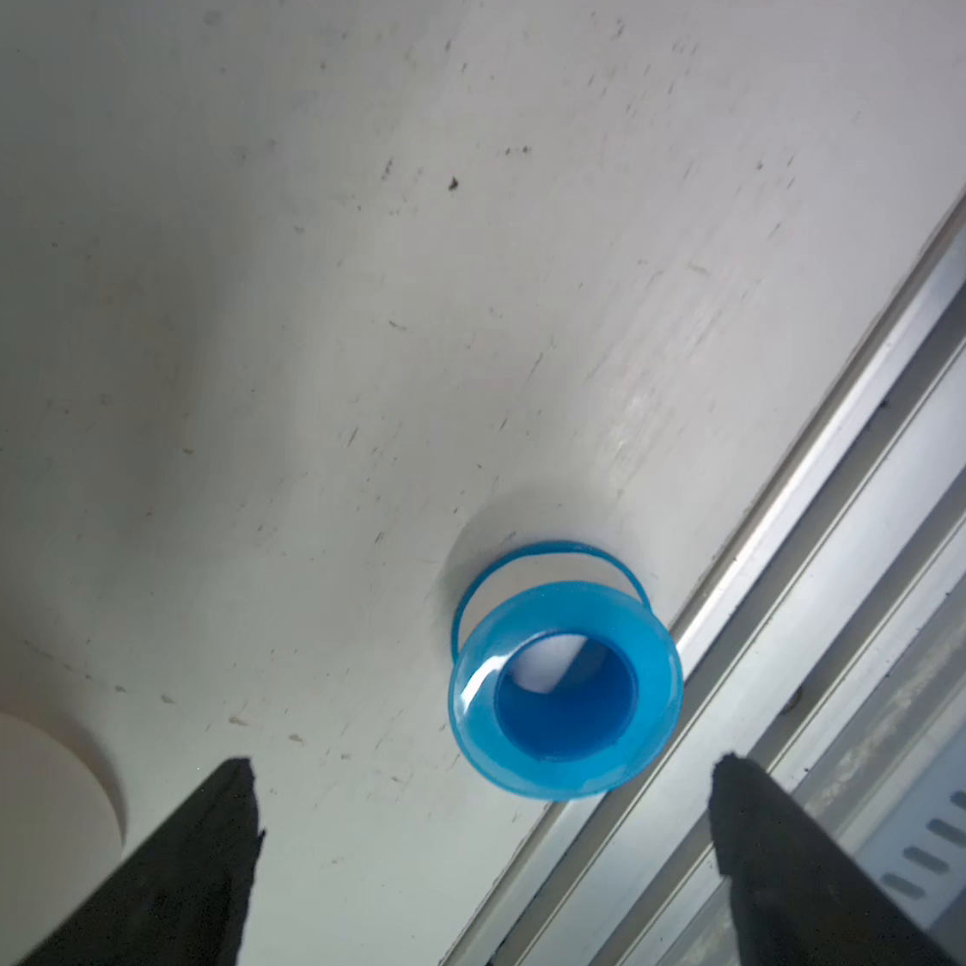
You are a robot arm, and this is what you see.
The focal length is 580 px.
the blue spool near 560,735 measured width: 5 cm.
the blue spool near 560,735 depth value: 14 cm.
